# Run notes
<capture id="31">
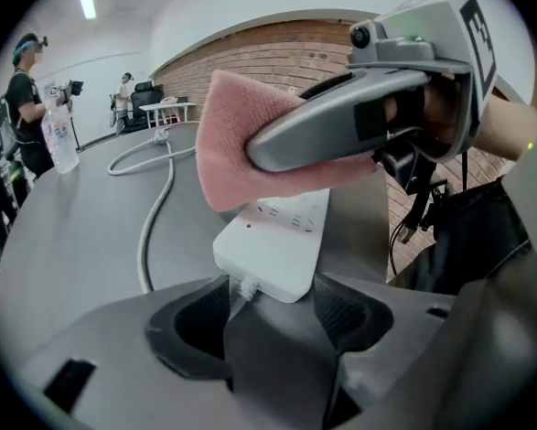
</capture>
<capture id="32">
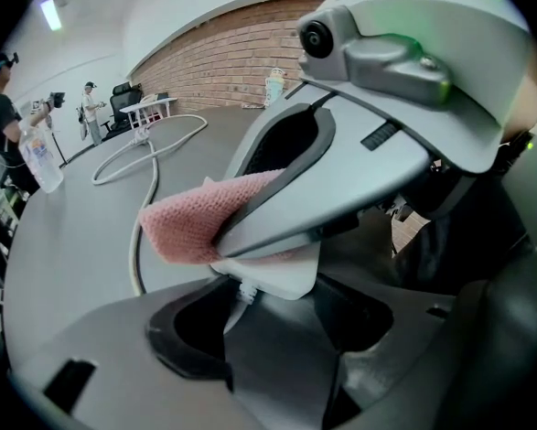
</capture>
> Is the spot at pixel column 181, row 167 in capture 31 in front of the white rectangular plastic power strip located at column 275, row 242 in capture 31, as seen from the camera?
nope
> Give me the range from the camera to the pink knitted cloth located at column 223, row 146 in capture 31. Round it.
approx. 4 in
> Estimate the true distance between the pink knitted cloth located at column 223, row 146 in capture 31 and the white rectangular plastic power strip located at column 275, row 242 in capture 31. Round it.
approx. 3 in
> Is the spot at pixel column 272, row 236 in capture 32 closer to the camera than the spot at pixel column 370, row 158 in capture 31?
yep
